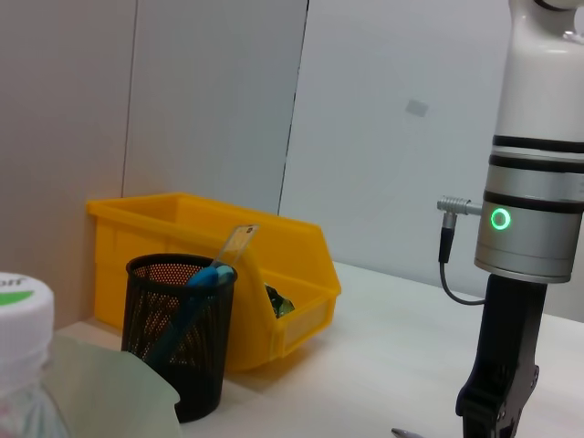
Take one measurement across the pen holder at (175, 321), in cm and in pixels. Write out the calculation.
Physical size ≈ 7.6 cm
Opposite edges: (123, 330), (227, 344)
Size in pixels = √((227 − 123)² + (344 − 330)²) = 105 px
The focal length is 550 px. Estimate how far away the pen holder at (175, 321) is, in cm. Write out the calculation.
Distance from the camera = focal length × physical size ÷ size in pixels = 550 × 7.6 ÷ 105 = 39.8 cm
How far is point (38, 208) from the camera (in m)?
0.477
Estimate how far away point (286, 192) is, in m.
0.943
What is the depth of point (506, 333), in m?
0.334
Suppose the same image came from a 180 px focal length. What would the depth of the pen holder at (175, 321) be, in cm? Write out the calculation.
Distance from the camera = focal length × physical size ÷ size in pixels = 180 × 7.6 ÷ 105 = 13.0 cm
